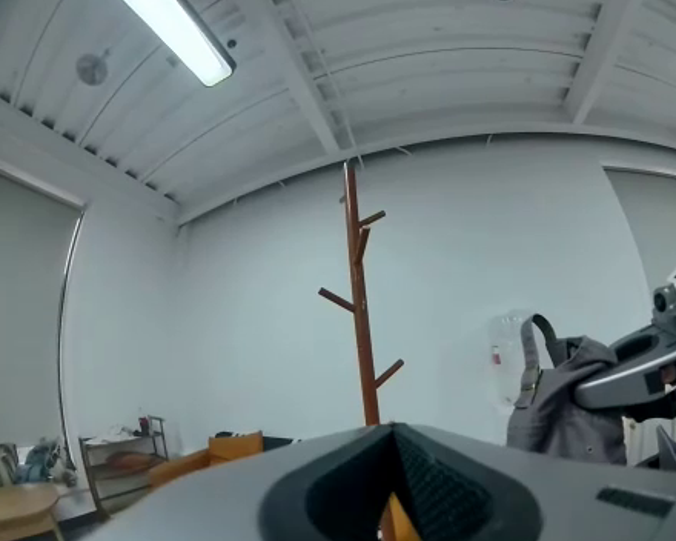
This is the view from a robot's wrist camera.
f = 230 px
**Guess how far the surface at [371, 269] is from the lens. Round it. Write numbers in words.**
one hundred fifty-three centimetres

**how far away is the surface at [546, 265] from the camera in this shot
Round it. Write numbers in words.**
one hundred nine centimetres

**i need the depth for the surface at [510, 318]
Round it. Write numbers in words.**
ninety-three centimetres

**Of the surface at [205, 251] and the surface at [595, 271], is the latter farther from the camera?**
no

